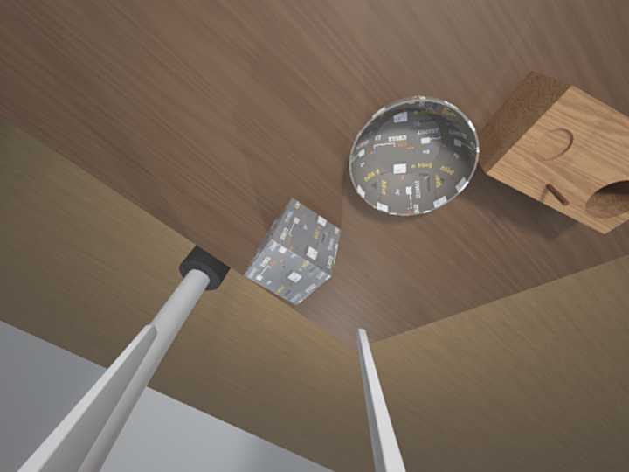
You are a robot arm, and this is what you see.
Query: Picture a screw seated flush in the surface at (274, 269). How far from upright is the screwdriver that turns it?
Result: 0°.
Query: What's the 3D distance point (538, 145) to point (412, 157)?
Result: 4.7 inches.
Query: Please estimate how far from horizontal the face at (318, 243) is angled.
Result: 90°.
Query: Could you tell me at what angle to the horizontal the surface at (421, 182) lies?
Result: 54°.
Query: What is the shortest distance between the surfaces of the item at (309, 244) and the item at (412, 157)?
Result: 3.7 inches.
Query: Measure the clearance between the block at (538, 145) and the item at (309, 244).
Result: 7.8 inches.
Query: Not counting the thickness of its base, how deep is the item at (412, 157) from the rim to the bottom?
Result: 2.2 inches.
